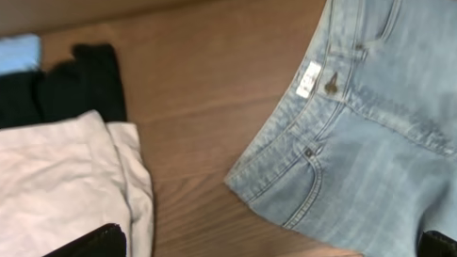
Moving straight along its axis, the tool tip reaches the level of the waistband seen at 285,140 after 0.301 meters.
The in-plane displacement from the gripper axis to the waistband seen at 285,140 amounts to 0.016 meters right and 0.120 meters down.
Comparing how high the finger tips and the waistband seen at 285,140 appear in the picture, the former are lower.
